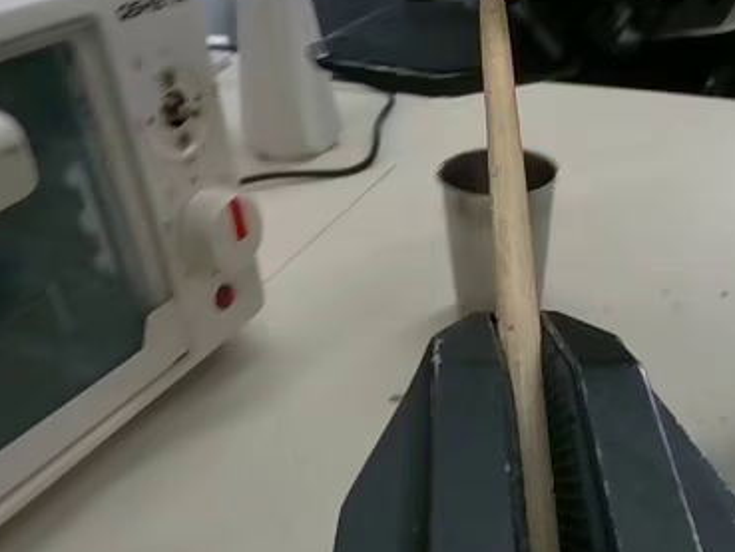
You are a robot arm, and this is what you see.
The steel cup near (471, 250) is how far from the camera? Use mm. 398mm
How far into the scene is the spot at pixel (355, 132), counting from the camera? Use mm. 709mm
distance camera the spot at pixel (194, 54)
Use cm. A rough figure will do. 32cm
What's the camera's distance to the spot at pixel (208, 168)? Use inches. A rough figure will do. 14in
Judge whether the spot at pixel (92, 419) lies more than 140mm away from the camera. yep
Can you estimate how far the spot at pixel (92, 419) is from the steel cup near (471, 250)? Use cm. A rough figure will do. 19cm
